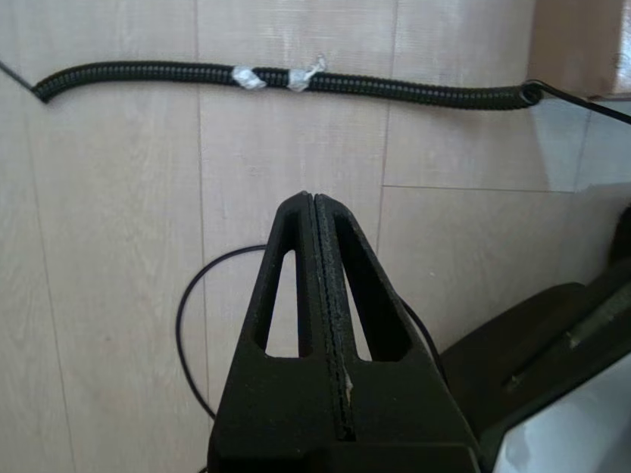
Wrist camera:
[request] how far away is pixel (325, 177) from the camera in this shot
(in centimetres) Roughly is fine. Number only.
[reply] 56
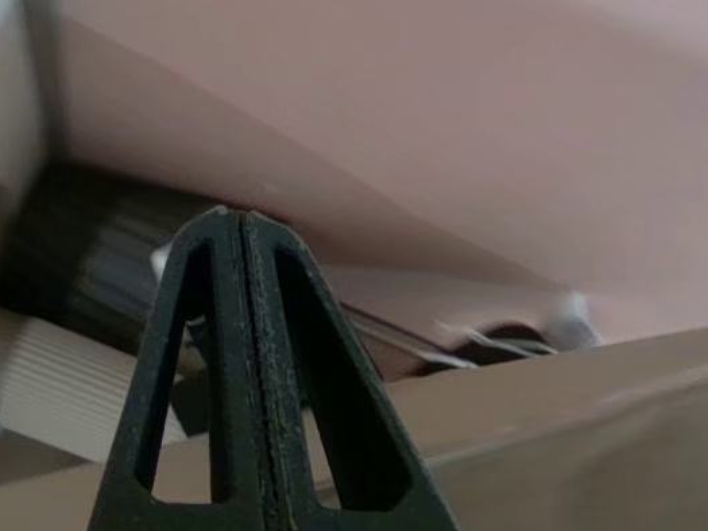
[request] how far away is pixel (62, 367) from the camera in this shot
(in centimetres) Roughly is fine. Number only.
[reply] 100
